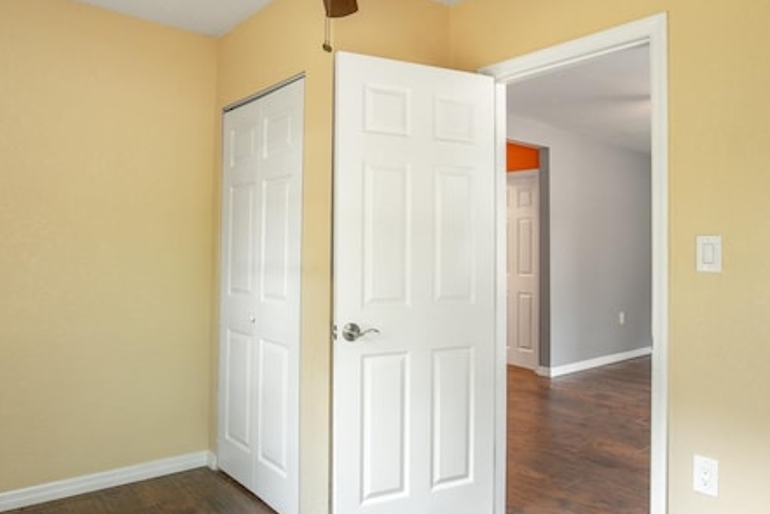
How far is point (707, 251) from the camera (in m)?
2.016
